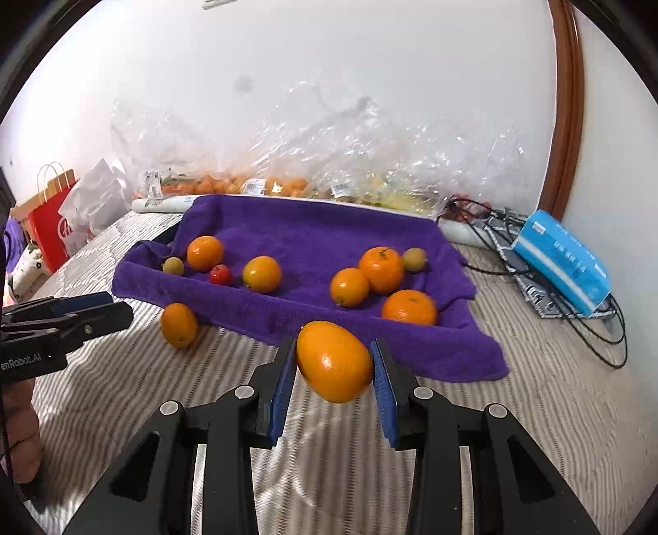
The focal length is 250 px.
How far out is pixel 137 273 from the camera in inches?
7.62

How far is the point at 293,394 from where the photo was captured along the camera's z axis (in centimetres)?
15.4

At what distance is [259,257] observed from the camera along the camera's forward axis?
0.720ft

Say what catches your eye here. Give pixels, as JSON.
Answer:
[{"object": "striped bed", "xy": [535, 412]}]

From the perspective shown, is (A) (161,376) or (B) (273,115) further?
(B) (273,115)

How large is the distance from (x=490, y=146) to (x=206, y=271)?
499mm

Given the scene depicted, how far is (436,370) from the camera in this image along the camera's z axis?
0.16 metres

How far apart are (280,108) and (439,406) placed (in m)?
0.48

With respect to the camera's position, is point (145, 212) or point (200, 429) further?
point (145, 212)

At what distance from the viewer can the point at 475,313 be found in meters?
0.23

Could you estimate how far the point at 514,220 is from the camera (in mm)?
339

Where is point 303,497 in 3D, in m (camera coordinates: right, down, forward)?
(-0.017, 0.116, 0.098)

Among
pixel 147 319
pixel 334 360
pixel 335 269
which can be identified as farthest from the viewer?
pixel 335 269

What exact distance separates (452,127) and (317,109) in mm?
266

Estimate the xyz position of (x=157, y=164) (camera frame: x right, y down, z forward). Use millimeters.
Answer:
(-331, -216, 352)

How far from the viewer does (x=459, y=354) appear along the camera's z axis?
0.16 metres

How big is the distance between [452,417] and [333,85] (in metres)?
0.52

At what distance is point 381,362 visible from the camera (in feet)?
0.32
